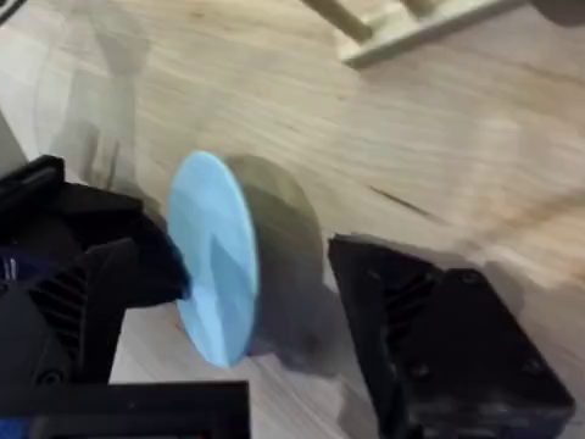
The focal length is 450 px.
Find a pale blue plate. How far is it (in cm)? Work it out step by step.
Position in the image: (209, 218)
Opposite edges: (201, 153), (229, 364)
Apparent size = √((229 − 201)² + (364 − 153)²) = 213 px
Actual size ≈ 11.0 cm
Depth = focal length × actual size / apparent size = 450 × 11.0 / 213 = 23.2 cm
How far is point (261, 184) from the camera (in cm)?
25.0
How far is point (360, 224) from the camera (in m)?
0.212
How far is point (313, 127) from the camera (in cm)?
22.9
